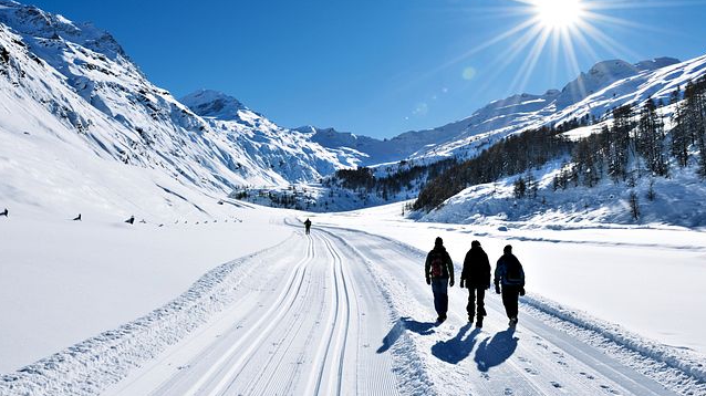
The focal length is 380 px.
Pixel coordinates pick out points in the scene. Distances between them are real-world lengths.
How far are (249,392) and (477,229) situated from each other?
42384 millimetres

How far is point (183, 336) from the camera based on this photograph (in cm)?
786

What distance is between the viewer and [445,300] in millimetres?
9739

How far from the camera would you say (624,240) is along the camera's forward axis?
2730 centimetres

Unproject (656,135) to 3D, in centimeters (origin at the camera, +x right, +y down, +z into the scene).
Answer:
(5887, -1207, 7049)

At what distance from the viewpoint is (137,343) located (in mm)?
7177

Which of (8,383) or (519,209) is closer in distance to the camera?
(8,383)

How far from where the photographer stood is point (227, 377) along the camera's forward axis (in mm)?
5969

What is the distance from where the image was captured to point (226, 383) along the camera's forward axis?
580 centimetres

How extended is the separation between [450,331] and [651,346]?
3783 mm

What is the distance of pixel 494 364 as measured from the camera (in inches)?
263

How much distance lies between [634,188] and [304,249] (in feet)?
177

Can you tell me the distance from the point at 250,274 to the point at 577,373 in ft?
37.6

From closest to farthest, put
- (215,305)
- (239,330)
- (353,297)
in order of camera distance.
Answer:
1. (239,330)
2. (215,305)
3. (353,297)

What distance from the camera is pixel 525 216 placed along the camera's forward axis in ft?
212

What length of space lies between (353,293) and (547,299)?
5.92 meters

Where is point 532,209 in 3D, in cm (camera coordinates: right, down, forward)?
(3151, 206, 6502)

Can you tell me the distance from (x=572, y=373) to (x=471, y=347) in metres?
1.87

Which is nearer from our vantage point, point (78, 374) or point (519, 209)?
point (78, 374)

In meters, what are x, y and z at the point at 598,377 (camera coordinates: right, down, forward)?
(3.94, 2.89, 5.99)

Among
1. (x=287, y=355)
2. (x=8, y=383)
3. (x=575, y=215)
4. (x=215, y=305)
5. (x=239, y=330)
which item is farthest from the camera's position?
(x=575, y=215)

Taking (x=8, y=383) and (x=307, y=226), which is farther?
(x=307, y=226)

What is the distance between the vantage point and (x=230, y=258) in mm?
18150
